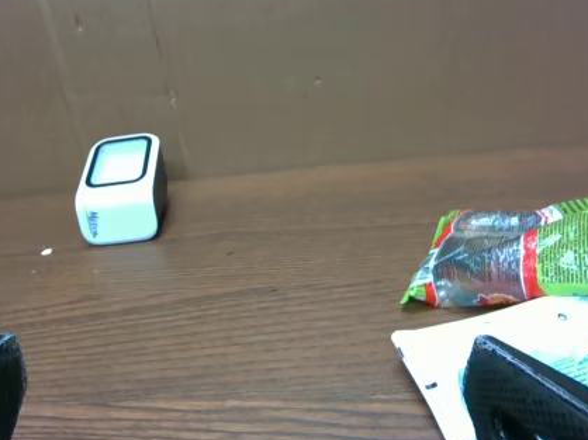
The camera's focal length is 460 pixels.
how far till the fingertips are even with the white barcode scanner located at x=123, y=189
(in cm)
38.6 cm
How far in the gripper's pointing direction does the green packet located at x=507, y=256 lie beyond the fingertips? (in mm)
201 mm
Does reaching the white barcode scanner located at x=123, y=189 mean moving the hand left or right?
left
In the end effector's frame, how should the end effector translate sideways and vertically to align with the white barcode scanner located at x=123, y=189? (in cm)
13.4 cm left; 13.5 cm down
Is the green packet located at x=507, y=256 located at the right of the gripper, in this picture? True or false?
true
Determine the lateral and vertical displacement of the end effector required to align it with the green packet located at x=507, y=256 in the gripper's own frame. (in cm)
18.5 cm right; 10.3 cm down
